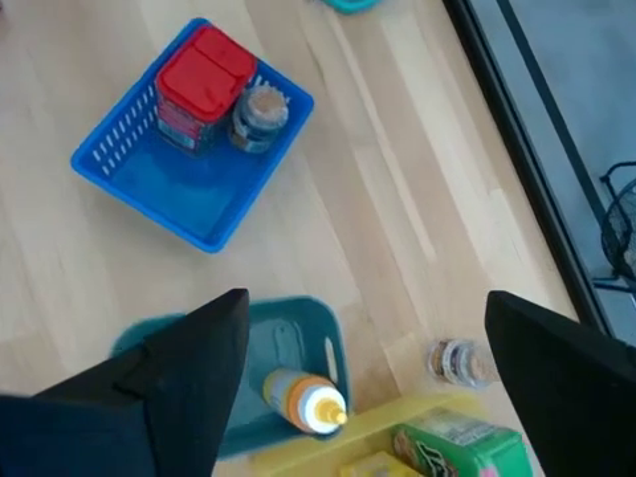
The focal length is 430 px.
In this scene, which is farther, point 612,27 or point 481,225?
point 612,27

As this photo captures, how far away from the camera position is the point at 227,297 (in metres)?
0.10

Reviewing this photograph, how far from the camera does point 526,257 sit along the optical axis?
0.47 metres

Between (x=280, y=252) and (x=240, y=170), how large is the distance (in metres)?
0.08

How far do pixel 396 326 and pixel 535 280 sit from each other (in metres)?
0.18

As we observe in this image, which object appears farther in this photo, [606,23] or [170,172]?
[606,23]

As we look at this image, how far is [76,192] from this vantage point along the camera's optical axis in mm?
333

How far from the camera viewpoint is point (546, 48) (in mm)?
1789

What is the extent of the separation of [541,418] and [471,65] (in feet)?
1.62

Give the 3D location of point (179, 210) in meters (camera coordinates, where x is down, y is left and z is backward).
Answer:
(-0.023, 0.112, -0.352)

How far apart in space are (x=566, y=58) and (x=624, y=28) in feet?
1.61

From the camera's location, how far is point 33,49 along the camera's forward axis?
0.34 meters

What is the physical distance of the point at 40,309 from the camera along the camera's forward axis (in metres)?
0.31

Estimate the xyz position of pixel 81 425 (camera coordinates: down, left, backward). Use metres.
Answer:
(0.020, 0.025, -0.047)

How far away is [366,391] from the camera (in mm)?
378

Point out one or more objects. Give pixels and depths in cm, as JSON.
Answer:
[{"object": "orange-tipped bottle", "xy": [305, 400], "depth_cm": 26.6}, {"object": "teal bin", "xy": [294, 325], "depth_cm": 36.1}, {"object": "small jar", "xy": [260, 113], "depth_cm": 32.9}, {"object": "red box", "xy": [204, 80], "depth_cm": 29.5}]

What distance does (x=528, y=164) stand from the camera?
47.5 cm

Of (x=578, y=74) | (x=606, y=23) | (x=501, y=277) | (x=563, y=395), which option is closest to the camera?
(x=563, y=395)
